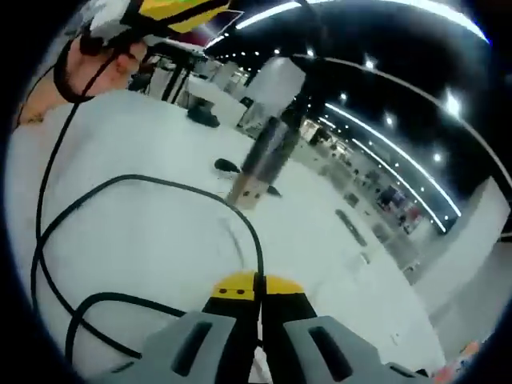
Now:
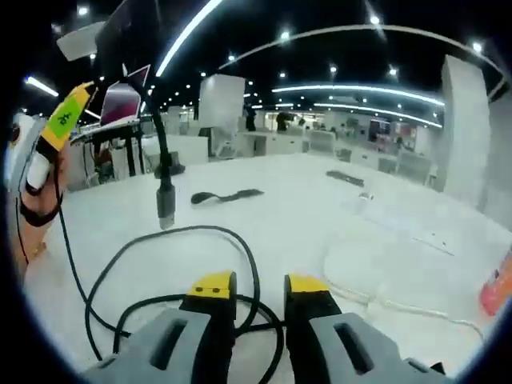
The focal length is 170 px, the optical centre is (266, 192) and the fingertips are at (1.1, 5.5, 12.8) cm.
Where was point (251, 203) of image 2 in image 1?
[269, 201]
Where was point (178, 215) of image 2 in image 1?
[196, 171]
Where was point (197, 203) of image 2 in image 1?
[221, 170]
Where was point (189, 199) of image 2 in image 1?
[212, 161]
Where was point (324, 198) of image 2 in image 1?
[329, 235]
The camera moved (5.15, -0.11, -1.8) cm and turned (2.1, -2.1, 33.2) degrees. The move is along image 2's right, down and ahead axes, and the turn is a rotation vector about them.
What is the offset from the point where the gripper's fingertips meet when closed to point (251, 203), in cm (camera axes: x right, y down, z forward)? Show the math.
In image 1: (269, 201)
Lens distortion: small
Corrected for the turn = (269, 201) rotated by (-2.1, 2.1, -33.2) degrees = (281, 202)
Parallax in x = 281 - 251 = 30 px
Pixels from centre = 281 - 266 = 15 px
Depth = (focal length × move right - pixels from centre × move ahead) / parallax = (170 × 5.15 - 15 × (-1.8)) / 30 = (875.5 - (-27)) / 30 = 902.5 / 30 = 30.1 cm
Right of the camera = (x - centre x) × depth / focal length = (251 - 266) × 30.1 / 170 = -2.7 cm
Down from the camera = (y - centre y) × depth / focal length = (203 - 192) × 30.1 / 170 = 1.9 cm
Offset = (right, down, depth) - fingertips = (-2.7, 1.9, 30.1) - (1.1, 5.5, 12.8) = (-3.8, -3.6, 17.3) cm
Between the fingers? no
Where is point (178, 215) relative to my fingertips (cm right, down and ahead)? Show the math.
In image 1: (196, 171)
Lens distortion: too large to triangulate
Estimated depth ≈ 23.5 cm
Right of the camera ≈ -13.7 cm
Down from the camera ≈ 3.6 cm
Offset = (right, down, depth) - fingertips = (-13.7, 3.6, 23.5) - (1.1, 5.5, 12.8) = (-14.8, -1.9, 10.7) cm
Between the fingers? no
